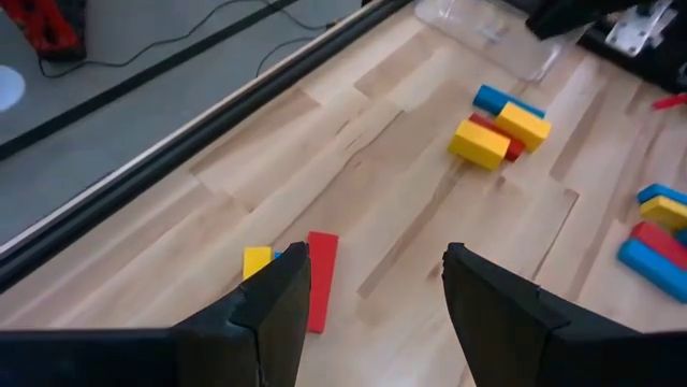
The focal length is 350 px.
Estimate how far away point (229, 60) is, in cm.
165.1
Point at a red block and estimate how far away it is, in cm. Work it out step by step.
Location: (323, 242)
Endpoints: (321, 332), (323, 233)
Apparent span = sqrt((323 - 321)^2 + (332 - 233)^2) = 99 px
True span ≈ 9.0 cm
Depth = focal length * true span / apparent span = 350 * 9.0 / 99 = 31.8 cm
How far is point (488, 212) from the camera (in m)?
0.388
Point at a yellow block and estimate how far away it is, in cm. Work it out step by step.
Location: (478, 144)
Endpoints: (455, 134), (504, 156)
Apparent span = sqrt((504 - 455)^2 + (156 - 134)^2) = 54 px
True span ≈ 6.0 cm
Depth = focal length * true span / apparent span = 350 * 6.0 / 54 = 38.9 cm
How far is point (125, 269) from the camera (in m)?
0.318
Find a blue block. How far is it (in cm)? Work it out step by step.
Location: (638, 256)
Endpoints: (649, 280), (664, 258)
Apparent span = sqrt((664 - 649)^2 + (280 - 258)^2) = 27 px
True span ≈ 2.9 cm
Depth = focal length * true span / apparent span = 350 * 2.9 / 27 = 37.6 cm
